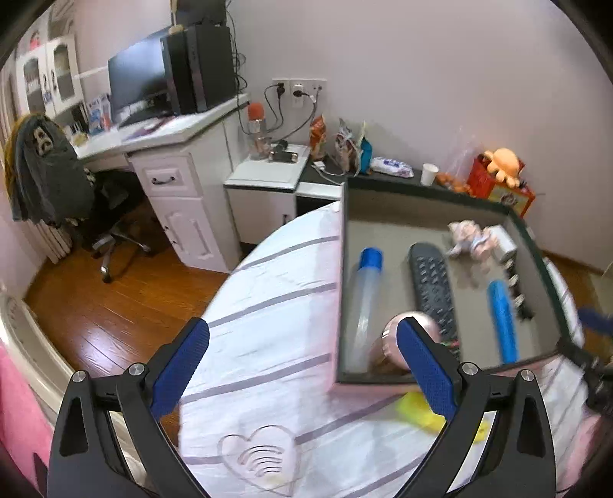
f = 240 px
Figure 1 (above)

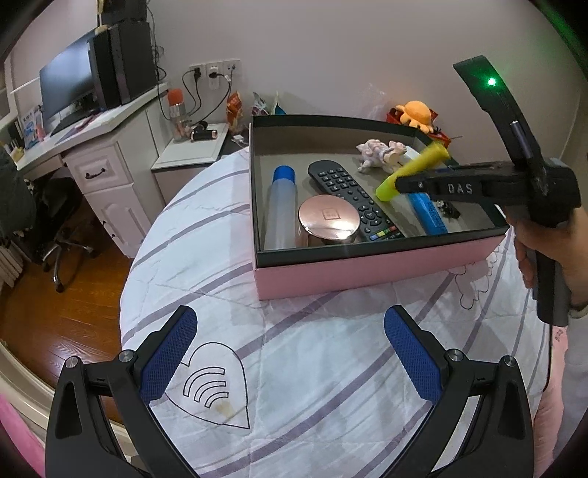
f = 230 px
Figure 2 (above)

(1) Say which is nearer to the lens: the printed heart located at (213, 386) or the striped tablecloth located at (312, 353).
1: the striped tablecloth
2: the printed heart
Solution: 2: the printed heart
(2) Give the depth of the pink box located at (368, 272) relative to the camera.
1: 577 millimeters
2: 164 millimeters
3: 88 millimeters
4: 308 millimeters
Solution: 2: 164 millimeters
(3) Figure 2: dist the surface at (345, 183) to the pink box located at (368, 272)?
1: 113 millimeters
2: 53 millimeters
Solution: 1: 113 millimeters
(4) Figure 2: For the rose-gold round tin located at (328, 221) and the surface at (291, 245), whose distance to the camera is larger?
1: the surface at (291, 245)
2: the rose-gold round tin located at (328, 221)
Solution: 1: the surface at (291, 245)
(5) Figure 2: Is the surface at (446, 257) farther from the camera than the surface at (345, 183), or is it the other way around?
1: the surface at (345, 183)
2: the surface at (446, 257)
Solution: 1: the surface at (345, 183)
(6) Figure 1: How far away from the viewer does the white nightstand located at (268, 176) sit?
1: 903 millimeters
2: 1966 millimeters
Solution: 1: 903 millimeters
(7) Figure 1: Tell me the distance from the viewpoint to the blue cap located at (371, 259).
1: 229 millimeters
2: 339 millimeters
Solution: 1: 229 millimeters
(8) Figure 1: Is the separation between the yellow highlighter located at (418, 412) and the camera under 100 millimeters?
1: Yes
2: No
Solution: 2: No
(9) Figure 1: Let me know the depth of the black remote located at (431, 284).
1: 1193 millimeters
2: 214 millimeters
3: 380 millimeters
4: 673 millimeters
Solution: 2: 214 millimeters
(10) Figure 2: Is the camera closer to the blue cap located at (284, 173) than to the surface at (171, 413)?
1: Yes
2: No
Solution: 2: No
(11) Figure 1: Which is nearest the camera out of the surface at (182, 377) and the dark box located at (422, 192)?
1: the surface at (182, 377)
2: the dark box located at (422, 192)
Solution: 1: the surface at (182, 377)
